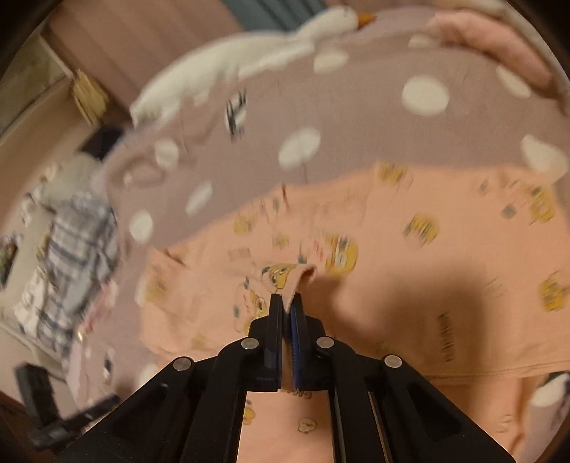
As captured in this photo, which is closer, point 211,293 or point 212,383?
point 212,383

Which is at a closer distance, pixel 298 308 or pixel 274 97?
pixel 298 308

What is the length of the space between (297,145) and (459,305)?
272mm

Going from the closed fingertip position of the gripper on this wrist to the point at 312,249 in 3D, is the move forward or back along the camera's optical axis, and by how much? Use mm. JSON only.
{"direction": "forward", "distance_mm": 48}

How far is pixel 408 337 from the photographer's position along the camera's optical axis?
0.11 meters

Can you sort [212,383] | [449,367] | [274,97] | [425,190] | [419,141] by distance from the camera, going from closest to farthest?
[212,383]
[449,367]
[425,190]
[419,141]
[274,97]

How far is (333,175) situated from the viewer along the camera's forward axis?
0.730 feet

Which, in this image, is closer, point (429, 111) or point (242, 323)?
point (242, 323)

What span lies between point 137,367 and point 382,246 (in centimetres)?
33.6

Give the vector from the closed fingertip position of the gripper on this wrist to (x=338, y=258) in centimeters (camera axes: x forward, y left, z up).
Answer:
(3.2, -3.9, 2.6)

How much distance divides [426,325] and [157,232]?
463mm

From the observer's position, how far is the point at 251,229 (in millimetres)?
231

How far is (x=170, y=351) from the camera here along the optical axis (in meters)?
0.19

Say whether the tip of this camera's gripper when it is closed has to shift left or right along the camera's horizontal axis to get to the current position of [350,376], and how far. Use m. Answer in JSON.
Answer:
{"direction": "right", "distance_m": 0.020}

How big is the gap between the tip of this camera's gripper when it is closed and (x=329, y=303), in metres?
0.03

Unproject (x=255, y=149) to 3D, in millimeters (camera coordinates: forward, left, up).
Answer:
(334, 47, 156)

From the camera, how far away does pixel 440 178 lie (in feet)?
0.48

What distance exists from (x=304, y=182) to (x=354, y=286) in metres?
0.14

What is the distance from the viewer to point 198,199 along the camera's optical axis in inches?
14.44

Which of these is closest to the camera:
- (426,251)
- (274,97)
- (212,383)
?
(212,383)

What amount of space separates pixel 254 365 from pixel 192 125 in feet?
1.62

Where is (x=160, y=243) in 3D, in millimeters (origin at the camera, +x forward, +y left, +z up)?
(369, 234, 2)

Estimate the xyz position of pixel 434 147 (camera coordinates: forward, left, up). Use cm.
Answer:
(16.9, -15.3, 9.8)

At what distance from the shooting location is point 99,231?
2.147 feet

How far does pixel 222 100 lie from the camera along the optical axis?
0.38 metres

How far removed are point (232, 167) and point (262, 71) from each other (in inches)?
9.59

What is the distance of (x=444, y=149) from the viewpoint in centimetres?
16.2
